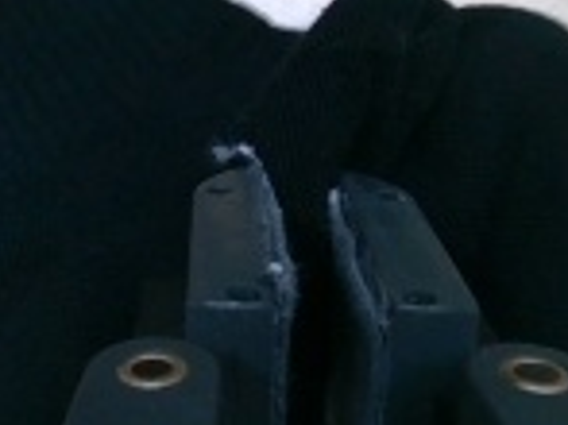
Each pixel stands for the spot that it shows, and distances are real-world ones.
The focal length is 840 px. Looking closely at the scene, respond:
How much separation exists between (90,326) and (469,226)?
5.9 cm

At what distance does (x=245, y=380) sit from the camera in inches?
3.21

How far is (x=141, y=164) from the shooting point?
144 mm

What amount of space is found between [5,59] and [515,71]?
0.094 metres

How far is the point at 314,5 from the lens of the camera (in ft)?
0.547

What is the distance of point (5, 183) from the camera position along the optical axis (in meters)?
0.143

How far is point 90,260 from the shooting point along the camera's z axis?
13.3 centimetres

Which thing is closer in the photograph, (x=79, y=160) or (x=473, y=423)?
(x=473, y=423)

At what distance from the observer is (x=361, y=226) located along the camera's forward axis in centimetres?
9.4

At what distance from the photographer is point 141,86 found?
0.155 meters

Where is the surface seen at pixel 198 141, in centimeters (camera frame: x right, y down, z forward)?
(-1.5, -1.3, 14.7)

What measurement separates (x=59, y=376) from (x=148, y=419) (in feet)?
0.200

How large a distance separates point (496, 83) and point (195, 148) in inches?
2.08

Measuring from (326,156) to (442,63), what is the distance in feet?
0.101

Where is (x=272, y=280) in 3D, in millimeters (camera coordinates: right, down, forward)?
(-1, 7, 84)

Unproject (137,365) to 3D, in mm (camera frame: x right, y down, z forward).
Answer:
(-13, 14, 74)

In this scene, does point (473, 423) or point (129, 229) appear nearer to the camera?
point (473, 423)

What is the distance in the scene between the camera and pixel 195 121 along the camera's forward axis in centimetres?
15.0

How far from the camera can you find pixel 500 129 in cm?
14.2
